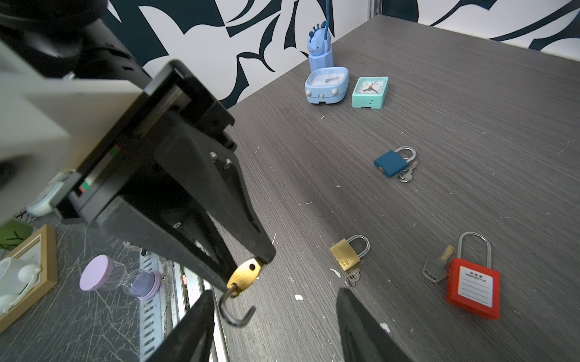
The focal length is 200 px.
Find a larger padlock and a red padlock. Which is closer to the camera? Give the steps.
Larger padlock: at (391, 162), depth ≈ 33.2 cm
Red padlock: at (474, 281), depth ≈ 21.9 cm
Depths: 21.9 < 33.2
Closer: red padlock
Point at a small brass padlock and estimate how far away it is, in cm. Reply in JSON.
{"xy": [343, 252], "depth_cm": 28.5}
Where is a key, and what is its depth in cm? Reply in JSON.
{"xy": [433, 269], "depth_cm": 24.9}
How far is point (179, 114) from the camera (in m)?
0.113
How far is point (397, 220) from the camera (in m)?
0.294
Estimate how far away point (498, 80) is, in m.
0.371
